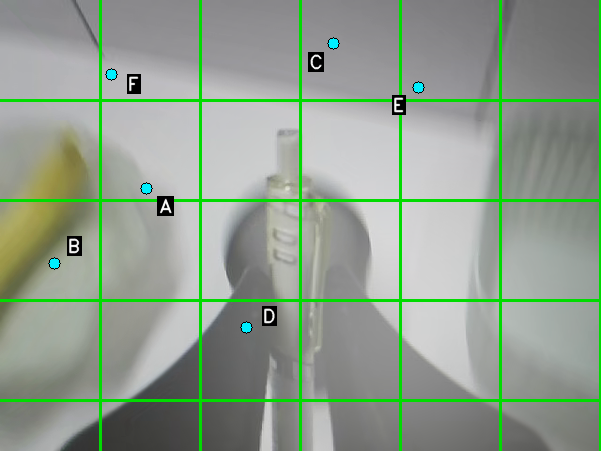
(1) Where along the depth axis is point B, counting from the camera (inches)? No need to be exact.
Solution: 15 inches
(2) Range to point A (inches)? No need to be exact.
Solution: 18 inches
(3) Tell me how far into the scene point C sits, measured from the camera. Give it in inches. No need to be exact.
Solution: 17 inches
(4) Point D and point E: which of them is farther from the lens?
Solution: point E
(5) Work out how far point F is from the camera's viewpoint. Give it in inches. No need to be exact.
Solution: 22 inches
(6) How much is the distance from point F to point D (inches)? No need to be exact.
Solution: 22 inches
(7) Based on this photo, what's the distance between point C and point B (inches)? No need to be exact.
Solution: 12 inches
